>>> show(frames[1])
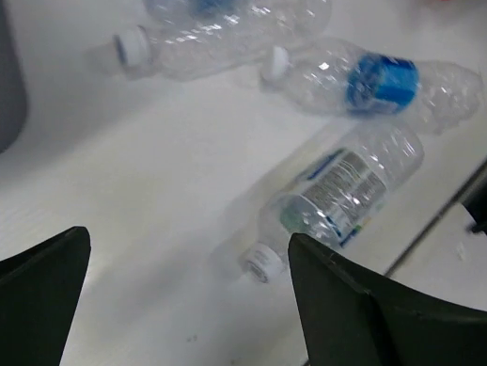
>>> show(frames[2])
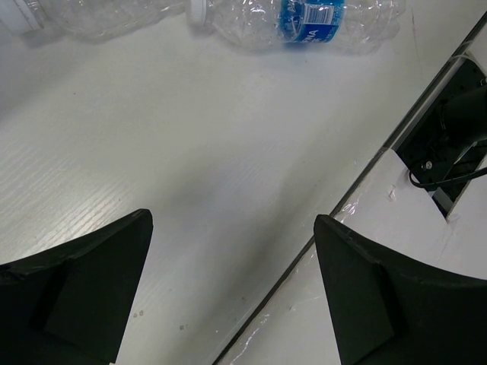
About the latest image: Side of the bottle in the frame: right.
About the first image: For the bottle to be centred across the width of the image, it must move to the left.
